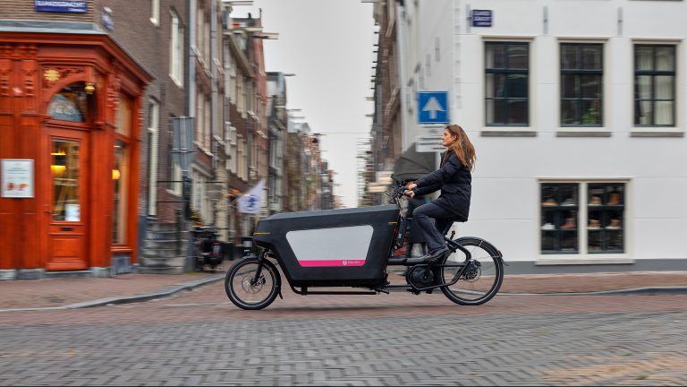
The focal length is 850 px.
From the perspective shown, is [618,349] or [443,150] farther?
[443,150]

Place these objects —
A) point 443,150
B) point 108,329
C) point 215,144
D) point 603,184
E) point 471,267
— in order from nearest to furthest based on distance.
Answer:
1. point 108,329
2. point 471,267
3. point 443,150
4. point 603,184
5. point 215,144

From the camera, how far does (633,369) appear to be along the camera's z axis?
5.14m

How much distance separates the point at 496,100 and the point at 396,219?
940cm

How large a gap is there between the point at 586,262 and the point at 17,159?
11.1 m

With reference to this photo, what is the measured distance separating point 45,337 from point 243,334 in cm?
160

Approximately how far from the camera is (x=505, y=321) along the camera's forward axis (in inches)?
296

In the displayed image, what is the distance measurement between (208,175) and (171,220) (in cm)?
876

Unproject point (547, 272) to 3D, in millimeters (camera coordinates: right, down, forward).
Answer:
(4168, 1614, 17359)

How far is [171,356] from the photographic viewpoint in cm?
570

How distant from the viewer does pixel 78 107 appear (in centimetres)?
1534

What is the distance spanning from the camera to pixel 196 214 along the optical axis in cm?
2166

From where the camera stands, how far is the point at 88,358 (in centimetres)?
567

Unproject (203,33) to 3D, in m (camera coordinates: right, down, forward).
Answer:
(-4.97, -5.67, 30.25)

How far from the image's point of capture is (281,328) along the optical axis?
23.9 feet

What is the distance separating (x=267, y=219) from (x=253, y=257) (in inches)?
17.0

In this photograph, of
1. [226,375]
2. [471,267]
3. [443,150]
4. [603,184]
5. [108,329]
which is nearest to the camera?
[226,375]

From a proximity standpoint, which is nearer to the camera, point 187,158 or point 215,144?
point 187,158

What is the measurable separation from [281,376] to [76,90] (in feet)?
38.0

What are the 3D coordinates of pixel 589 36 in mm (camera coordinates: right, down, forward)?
(5057, -3233, 17531)

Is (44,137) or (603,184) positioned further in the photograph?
(603,184)

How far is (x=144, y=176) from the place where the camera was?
766 inches

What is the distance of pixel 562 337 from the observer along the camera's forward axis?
21.3ft
